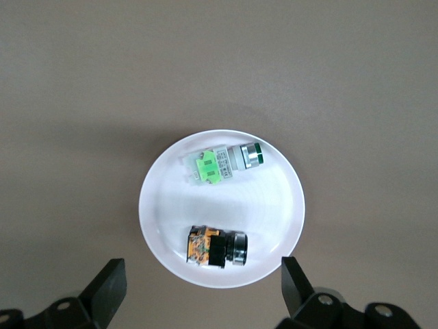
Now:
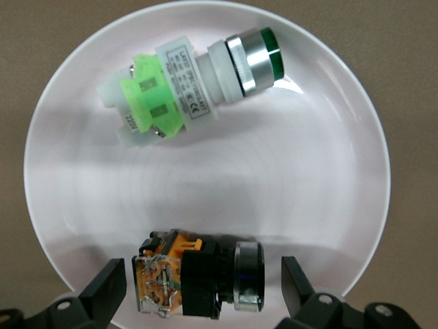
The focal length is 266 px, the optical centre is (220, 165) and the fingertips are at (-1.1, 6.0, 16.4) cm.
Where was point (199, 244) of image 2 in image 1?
[217, 232]
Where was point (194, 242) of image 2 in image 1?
[215, 232]
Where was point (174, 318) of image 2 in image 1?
[203, 266]
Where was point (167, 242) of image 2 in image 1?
[202, 230]
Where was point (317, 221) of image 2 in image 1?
[273, 227]
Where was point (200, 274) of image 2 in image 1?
[219, 245]
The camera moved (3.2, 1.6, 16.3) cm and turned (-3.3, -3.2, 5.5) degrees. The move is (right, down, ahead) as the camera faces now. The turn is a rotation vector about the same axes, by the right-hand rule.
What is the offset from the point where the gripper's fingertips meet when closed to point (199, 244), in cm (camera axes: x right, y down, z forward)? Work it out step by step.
In image 1: (217, 232)
Lens distortion: small
With the camera's turn undone = (217, 232) rotated by (3.3, 3.2, -5.5) degrees = (237, 215)
Parallax in x = 237 - 199 = 38 px
Pixels from centre = 237 - 220 = 17 px
Depth = (focal length * move right - pixels from centre * move ahead) / parallax = (266 * 3.2 - 17 * 16.3) / 38 = (851.2 - 277.1) / 38 = 574.1 / 38 = 15.1 cm
Right of the camera = (x - centre x) * depth / focal length = (199 - 220) * 15.1 / 266 = -1.2 cm
Down from the camera = (y - centre y) * depth / focal length = (244 - 165) * 15.1 / 266 = 4.5 cm
From the fingertips = (right, down, depth) - fingertips = (-1.2, 4.5, 15.1) - (-1.1, 6.0, 16.4) = (-0.1, -1.5, -1.3) cm
Between the fingers? maybe
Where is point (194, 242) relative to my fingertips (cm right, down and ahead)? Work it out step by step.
In image 1: (215, 232)
Lens distortion: small
With the camera's turn undone = (215, 232) rotated by (3.3, 3.2, -5.5) degrees = (235, 215)
Parallax in x = 235 - 194 = 41 px
Pixels from centre = 235 - 220 = 15 px
Depth = (focal length * move right - pixels from centre * move ahead) / parallax = (266 * 3.2 - 15 * 16.3) / 41 = (851.2 - 244.5) / 41 = 606.7 / 41 = 14.8 cm
Right of the camera = (x - centre x) * depth / focal length = (194 - 220) * 14.8 / 266 = -1.4 cm
Down from the camera = (y - centre y) * depth / focal length = (242 - 165) * 14.8 / 266 = 4.3 cm
From the fingertips = (right, down, depth) - fingertips = (-1.4, 4.3, 14.8) - (-1.1, 6.0, 16.4) = (-0.3, -1.7, -1.6) cm
Between the fingers? no
